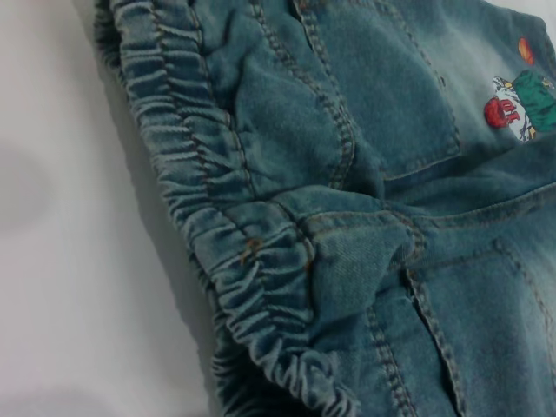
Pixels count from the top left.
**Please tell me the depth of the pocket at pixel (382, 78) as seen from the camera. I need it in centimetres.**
Approx. 33.7 cm.

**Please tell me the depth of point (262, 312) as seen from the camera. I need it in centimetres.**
Approx. 20.9 cm.

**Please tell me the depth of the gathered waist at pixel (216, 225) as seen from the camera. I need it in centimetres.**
Approx. 21.6 cm.

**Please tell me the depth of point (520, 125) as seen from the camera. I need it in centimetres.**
Approx. 44.8 cm.

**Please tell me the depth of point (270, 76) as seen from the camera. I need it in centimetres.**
Approx. 26.1 cm.

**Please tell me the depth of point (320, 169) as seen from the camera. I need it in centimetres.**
Approx. 26.2 cm.

